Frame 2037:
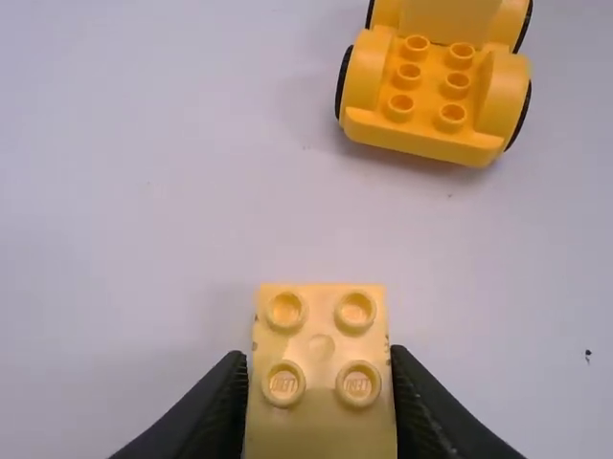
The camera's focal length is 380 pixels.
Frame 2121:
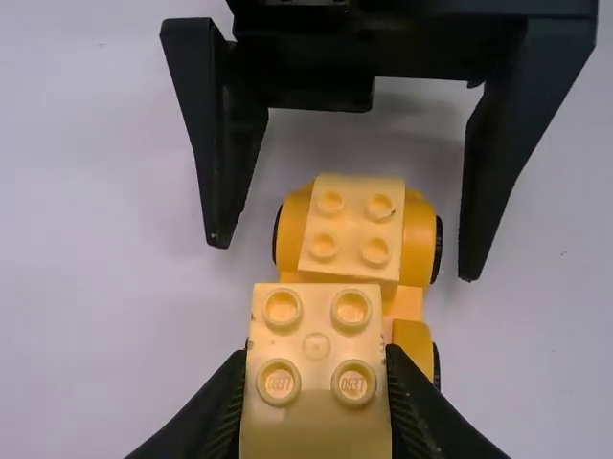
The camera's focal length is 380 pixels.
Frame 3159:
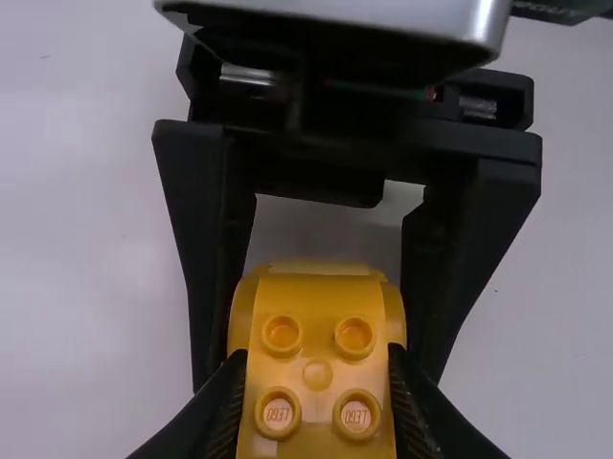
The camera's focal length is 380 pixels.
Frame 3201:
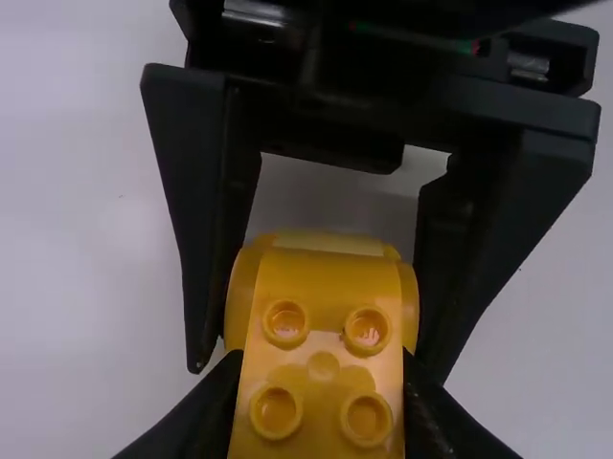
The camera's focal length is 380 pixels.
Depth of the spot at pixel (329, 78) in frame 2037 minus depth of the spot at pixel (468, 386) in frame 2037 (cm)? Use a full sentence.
Along the optical axis, the spot at pixel (329, 78) in frame 2037 is offset behind the spot at pixel (468, 386) in frame 2037 by 6.0 cm.
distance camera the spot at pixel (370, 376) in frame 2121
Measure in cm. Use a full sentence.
Along the camera's viewing axis, the spot at pixel (370, 376) in frame 2121 is 8.3 cm out.
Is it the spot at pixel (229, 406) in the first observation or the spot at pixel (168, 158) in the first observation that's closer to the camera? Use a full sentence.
Out of the spot at pixel (229, 406) in the first observation and the spot at pixel (168, 158) in the first observation, closest to the camera is the spot at pixel (229, 406) in the first observation.
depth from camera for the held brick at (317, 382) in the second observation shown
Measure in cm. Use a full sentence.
Relative to the camera, the held brick at (317, 382) in the second observation shown sits at a depth of 8.4 cm.
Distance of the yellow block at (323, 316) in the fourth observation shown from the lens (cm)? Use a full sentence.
The distance between the camera and the yellow block at (323, 316) in the fourth observation shown comes out to 8.1 cm.
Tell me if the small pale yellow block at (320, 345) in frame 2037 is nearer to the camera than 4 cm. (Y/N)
N
